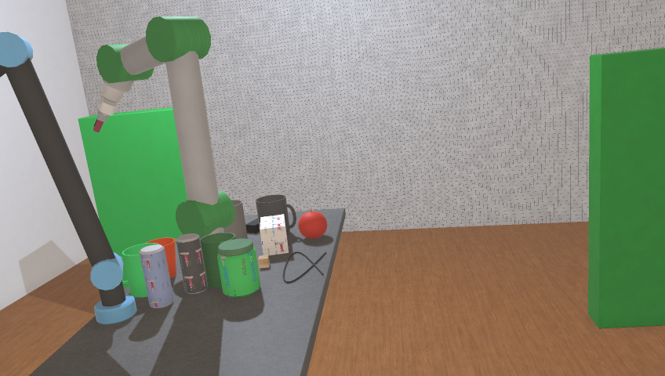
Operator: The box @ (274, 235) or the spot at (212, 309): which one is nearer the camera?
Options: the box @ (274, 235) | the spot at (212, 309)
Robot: the spot at (212, 309)
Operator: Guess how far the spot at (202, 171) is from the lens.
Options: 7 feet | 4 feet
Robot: 4 feet
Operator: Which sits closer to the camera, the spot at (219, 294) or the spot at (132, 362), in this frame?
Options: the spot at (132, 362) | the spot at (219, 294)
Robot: the spot at (132, 362)
